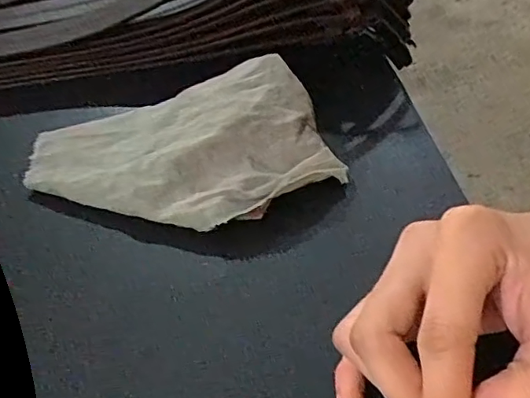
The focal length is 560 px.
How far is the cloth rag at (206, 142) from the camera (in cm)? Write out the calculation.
Endpoints: (26, 187), (306, 89)
True span ≈ 18.0 cm
Span in the image = √((306 − 26)² + (187 − 89)²) = 297 px
Distance from the camera = focal length × true span / span in the image = 560 × 18.0 / 297 = 33.9 cm
